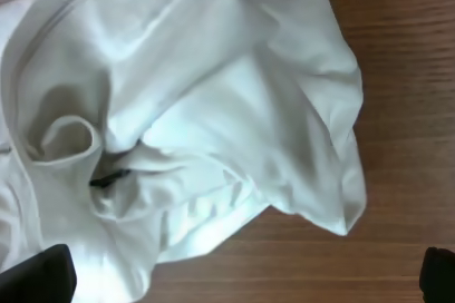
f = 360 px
[request] distance from camera to the white garment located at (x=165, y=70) in centimeters? Return JSON.
[reply] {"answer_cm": 16.4}
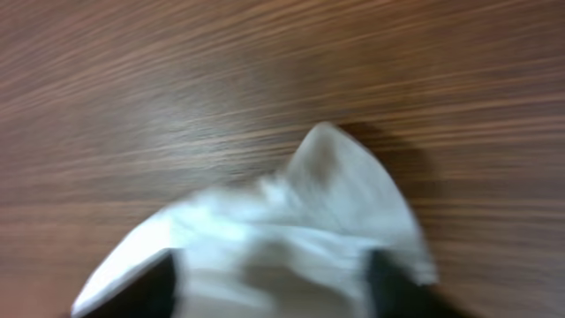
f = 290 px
[request] distance from camera to the white cloth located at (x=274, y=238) in centimeters? Return JSON.
[reply] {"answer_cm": 10.3}
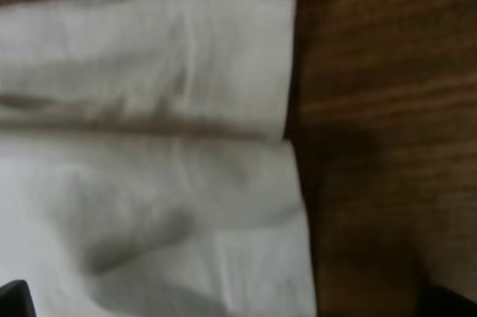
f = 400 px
[request] distance from camera to the white cloth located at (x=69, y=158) in centimeters? Return JSON.
[reply] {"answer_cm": 11.4}
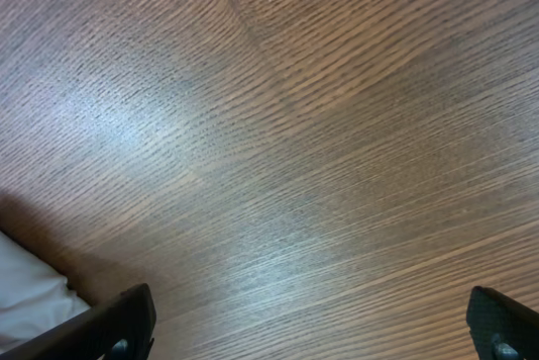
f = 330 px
[request] distance from camera to the white cloth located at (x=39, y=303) in centimeters? Return JSON.
[reply] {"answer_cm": 26.5}
